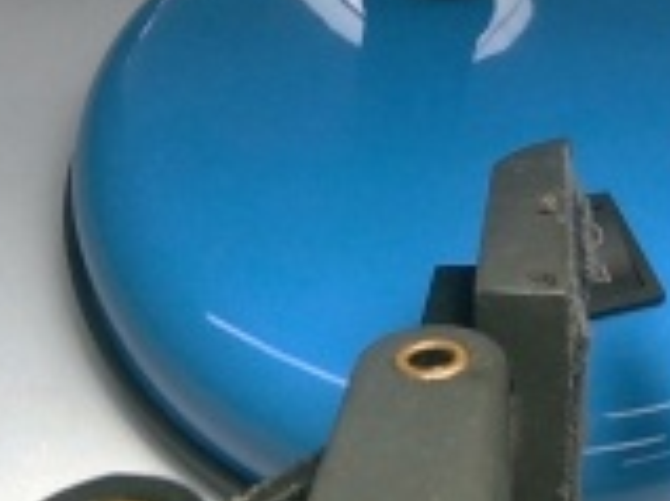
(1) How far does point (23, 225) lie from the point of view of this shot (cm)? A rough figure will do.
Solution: Approximately 17cm.
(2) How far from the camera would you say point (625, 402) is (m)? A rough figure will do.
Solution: About 0.12m.
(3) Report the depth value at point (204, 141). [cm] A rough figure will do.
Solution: Around 15cm.
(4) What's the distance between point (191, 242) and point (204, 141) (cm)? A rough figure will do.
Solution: Best guess: 2cm.
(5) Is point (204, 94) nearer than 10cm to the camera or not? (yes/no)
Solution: no
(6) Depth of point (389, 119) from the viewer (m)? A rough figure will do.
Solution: Somewhere near 0.15m.
